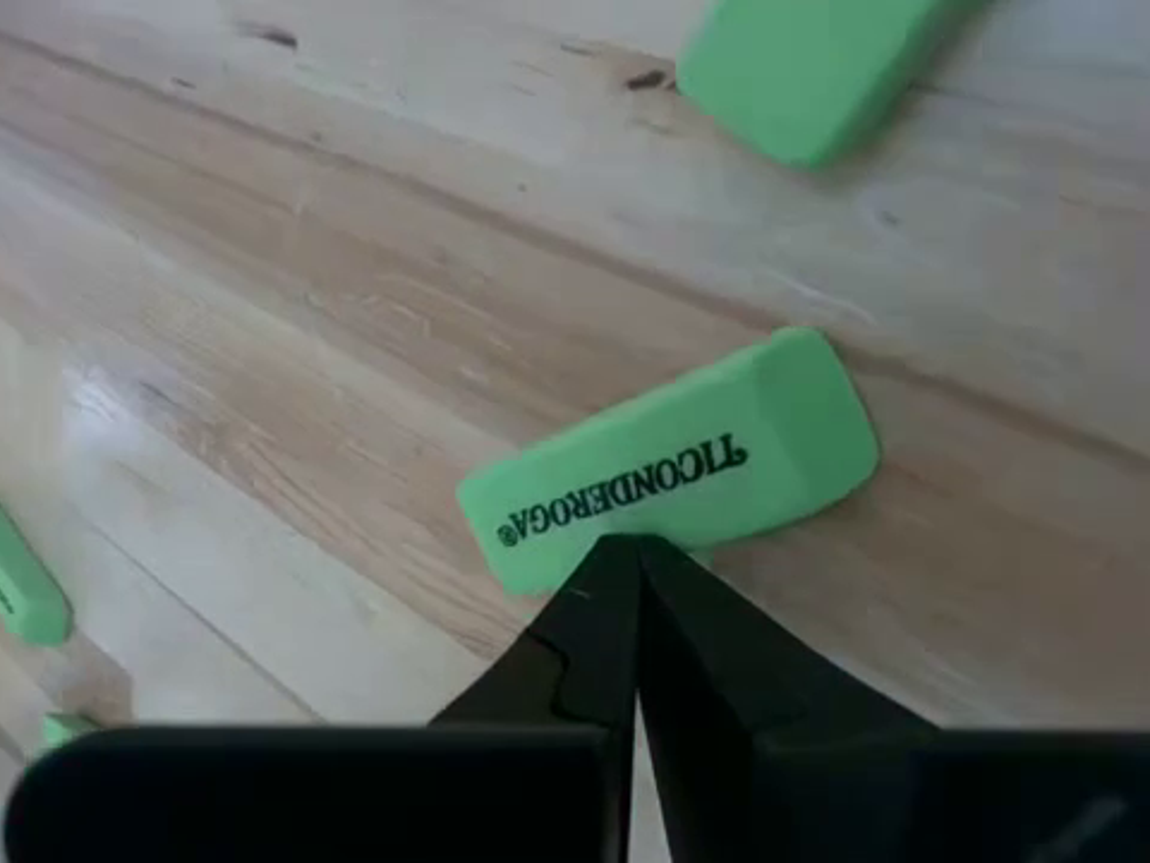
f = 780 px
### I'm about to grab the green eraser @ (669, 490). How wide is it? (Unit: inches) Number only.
0.8

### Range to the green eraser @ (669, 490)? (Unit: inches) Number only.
4.0

